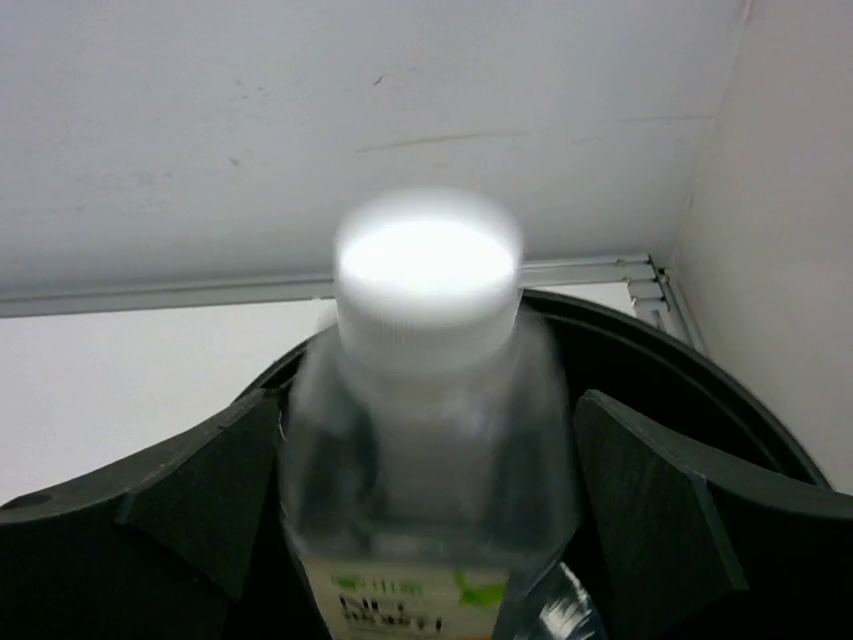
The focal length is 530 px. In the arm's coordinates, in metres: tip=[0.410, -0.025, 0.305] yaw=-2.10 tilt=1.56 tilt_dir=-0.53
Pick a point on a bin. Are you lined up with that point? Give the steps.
Bin: pixel (720, 415)
Where the gripper would land, going straight down: (466, 629)
Gap right in the picture ≈ 0.110 m
Gap up in the picture ≈ 0.024 m
Picture right, in the arm's axes = (cos(yaw), sin(yaw)) = (cos(-2.10), sin(-2.10)) = (-0.505, -0.863)
Picture up, in the arm's axes = (-sin(yaw), cos(yaw)) = (0.863, -0.505)
Move = gap right · picture right + gap up · picture up = 0.110 · (-0.505, -0.863) + 0.024 · (0.863, -0.505) = (-0.035, -0.107) m
New position = tip + move = (0.410, -0.025) + (-0.035, -0.107) = (0.375, -0.132) m
Distance to move = √((-0.035)² + (-0.107)²) = 0.113 m
Lined up (within 0.02 m)? 0.113 ≥ 0.02, so no
